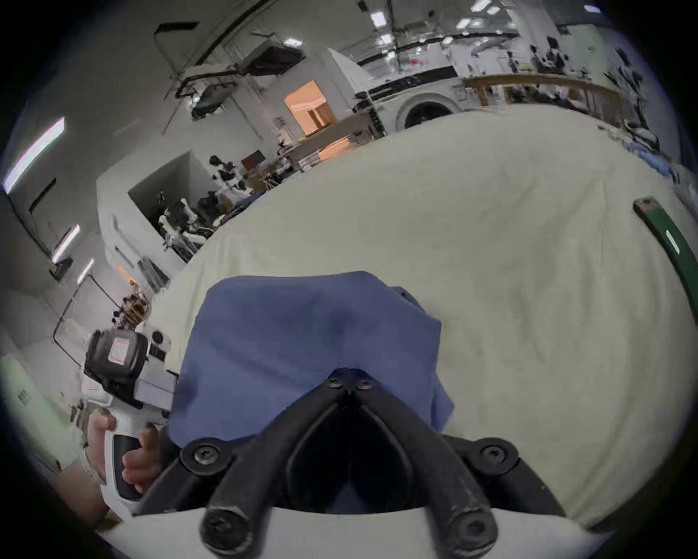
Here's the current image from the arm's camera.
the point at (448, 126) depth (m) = 0.48
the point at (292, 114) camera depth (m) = 4.79
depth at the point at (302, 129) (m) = 5.17
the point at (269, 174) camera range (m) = 3.75
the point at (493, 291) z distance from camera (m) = 0.12
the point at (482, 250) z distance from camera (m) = 0.15
